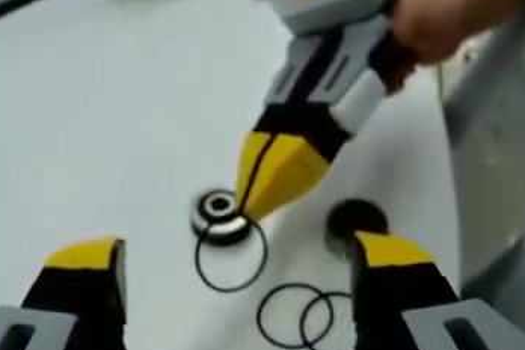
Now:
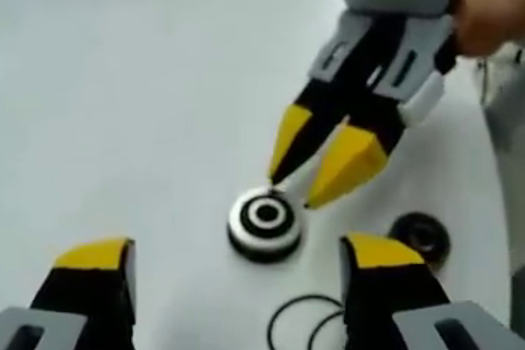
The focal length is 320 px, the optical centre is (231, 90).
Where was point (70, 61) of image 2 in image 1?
[61, 89]
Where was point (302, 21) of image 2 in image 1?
[270, 37]
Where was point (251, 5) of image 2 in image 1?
[224, 25]
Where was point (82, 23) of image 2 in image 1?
[70, 53]
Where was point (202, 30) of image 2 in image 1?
[178, 53]
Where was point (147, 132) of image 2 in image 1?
[128, 147]
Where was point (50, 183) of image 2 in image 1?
[48, 195]
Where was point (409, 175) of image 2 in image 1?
[360, 169]
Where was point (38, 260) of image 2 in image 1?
[40, 257]
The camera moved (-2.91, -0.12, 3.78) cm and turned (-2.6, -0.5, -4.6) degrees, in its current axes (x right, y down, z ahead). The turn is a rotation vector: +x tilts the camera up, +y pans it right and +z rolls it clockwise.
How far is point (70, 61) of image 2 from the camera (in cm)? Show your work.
In image 1: (61, 89)
Lens distortion: too large to triangulate
Estimated depth ≈ 35.3 cm
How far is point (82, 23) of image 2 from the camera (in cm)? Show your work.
In image 1: (70, 53)
Lens distortion: too large to triangulate
Estimated depth ≈ 46.0 cm
